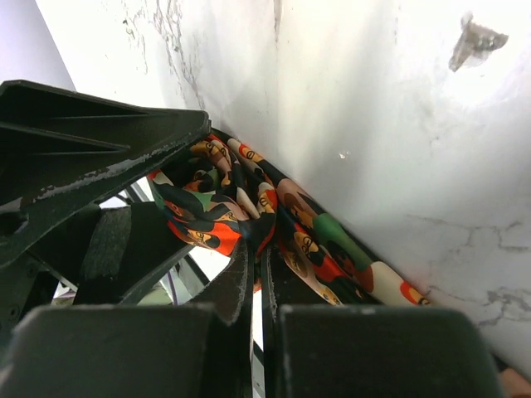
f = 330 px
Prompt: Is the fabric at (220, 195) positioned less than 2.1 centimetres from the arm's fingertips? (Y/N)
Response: N

